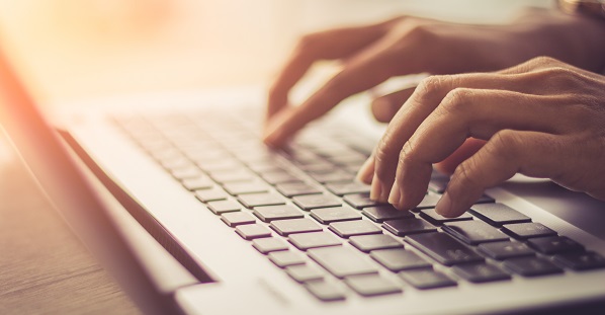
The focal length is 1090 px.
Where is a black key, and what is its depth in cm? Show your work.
Pixel: (443, 248)
Edges: (407, 237), (482, 260)
Size in the image = √((482 − 407)² + (260 − 237)²) = 78 px
True size ≈ 2.9 cm
Depth = focal length × true size ÷ size in the image = 1090 × 2.9 ÷ 78 = 40.5 cm
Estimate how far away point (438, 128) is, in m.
0.438
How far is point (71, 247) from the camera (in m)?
0.475
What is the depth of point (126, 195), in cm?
47.3
